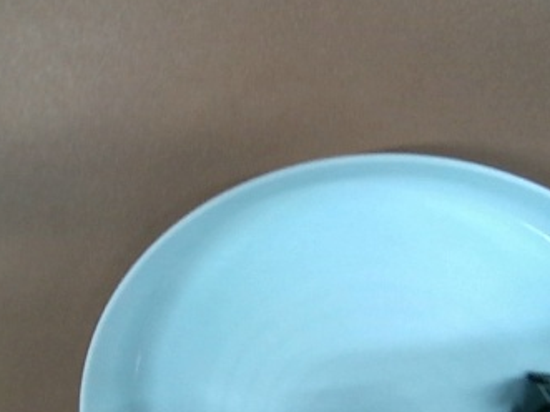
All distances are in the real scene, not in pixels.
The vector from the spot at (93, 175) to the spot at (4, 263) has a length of 4.4 cm.
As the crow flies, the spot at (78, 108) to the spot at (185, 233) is 4.9 cm.
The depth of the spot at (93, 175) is 18.9 cm.
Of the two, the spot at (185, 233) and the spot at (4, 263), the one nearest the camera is the spot at (185, 233).
